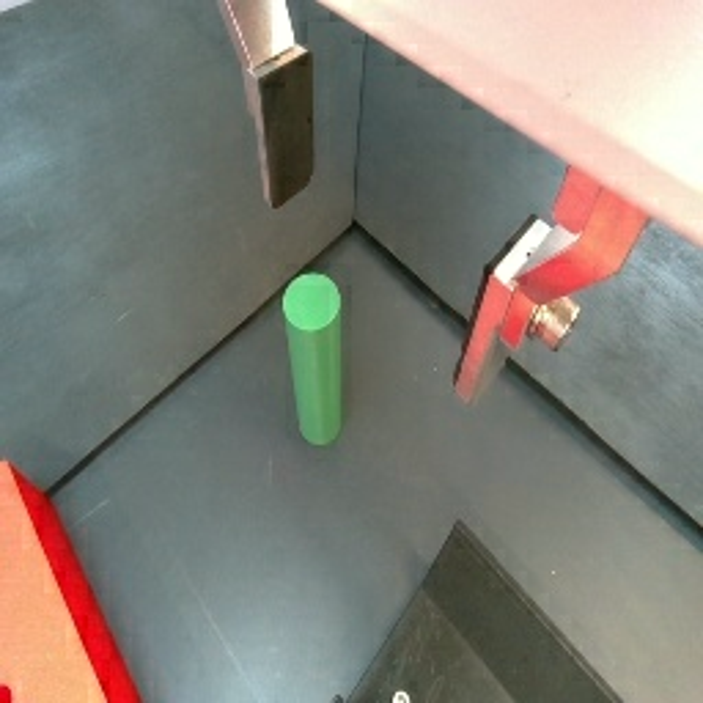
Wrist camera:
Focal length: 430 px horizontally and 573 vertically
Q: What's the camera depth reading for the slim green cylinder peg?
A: 244mm
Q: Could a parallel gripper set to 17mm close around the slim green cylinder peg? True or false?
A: false
